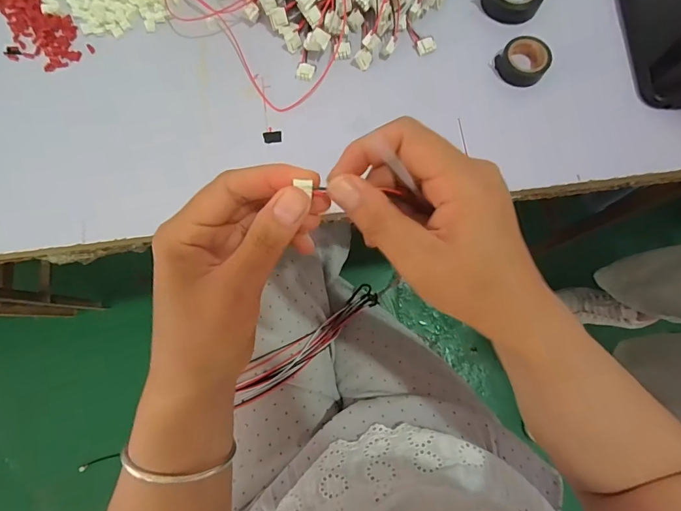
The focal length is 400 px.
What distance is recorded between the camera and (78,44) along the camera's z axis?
0.405 metres

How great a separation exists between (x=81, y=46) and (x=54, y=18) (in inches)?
1.78

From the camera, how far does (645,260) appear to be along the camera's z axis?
80.1 centimetres

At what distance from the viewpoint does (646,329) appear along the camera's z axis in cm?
105.8

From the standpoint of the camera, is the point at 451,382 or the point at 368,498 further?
the point at 451,382

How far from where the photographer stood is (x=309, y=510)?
392 mm

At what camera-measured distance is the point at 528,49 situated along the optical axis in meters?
0.395

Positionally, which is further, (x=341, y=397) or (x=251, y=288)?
(x=341, y=397)

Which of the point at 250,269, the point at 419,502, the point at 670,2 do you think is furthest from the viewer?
the point at 670,2

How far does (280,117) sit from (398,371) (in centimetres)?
34.5

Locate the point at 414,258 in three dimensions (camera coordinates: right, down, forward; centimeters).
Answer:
(3.7, 0.1, 19.9)

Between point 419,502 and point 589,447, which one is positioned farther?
point 419,502

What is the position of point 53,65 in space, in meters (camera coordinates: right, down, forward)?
(-0.296, -0.196, 0.400)

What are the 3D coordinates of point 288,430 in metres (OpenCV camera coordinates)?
(-0.062, 0.204, 0.473)

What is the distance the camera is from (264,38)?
406 mm

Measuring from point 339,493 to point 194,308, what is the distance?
11.56 inches

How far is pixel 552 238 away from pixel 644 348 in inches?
14.46

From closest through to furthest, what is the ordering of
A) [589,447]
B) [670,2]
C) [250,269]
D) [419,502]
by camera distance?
1. [250,269]
2. [589,447]
3. [419,502]
4. [670,2]

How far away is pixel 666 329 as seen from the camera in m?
1.033

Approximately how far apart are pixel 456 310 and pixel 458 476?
0.274 meters

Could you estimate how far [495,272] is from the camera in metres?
0.194

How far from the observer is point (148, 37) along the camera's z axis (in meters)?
0.406

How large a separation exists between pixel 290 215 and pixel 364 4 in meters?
0.308
